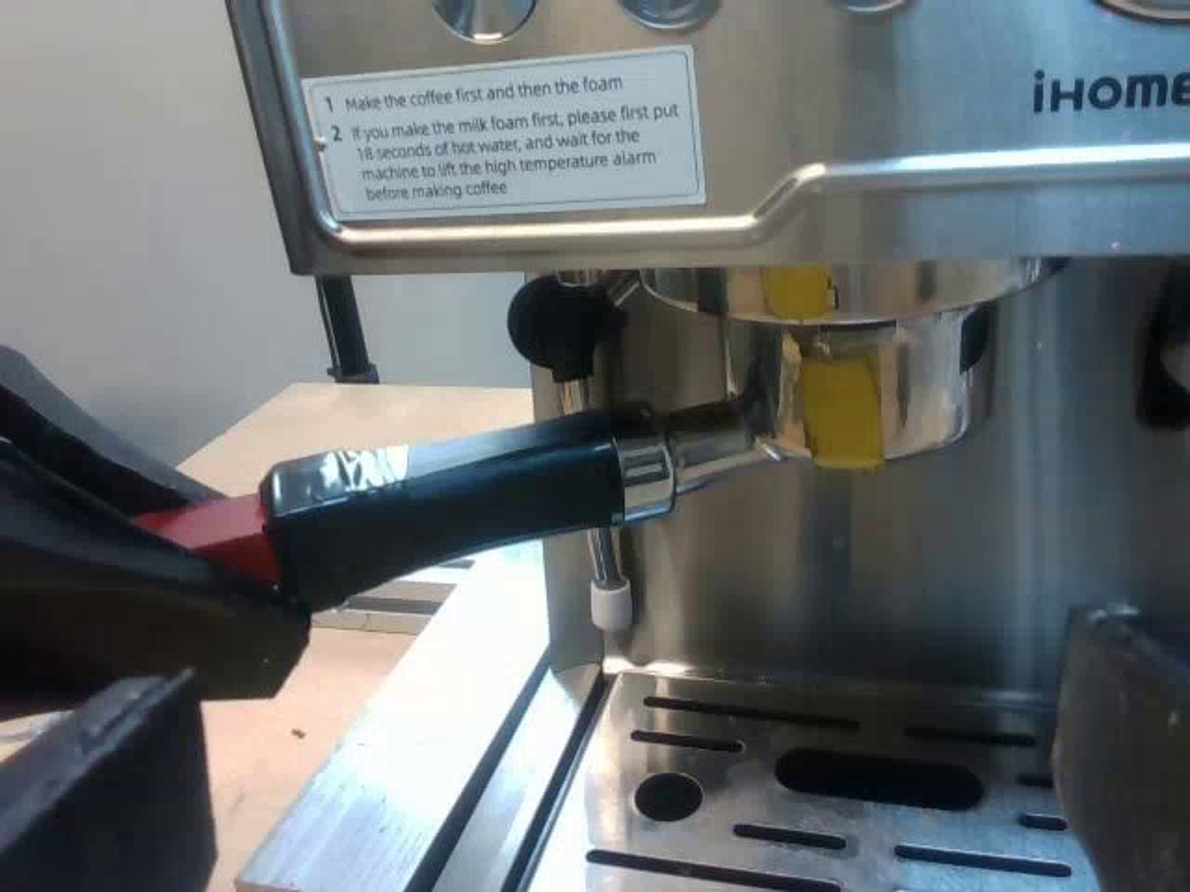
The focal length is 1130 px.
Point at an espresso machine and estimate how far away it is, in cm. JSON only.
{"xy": [893, 112], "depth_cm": 17.5}
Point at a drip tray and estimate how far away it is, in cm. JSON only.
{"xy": [837, 790], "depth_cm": 31.6}
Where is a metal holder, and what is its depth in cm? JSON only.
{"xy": [874, 402], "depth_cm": 23.8}
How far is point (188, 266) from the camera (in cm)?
136.6
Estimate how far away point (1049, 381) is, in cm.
29.7
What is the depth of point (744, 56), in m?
0.177
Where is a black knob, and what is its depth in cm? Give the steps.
Location: (558, 326)
Edge pixels: (513, 297), (595, 345)
Size in the image = sqrt((595 - 513)^2 + (345 - 297)^2) = 95 px
True size ≈ 2.7 cm
Depth = focal length * true size / size in the image = 1130 * 2.7 / 95 = 32.1 cm
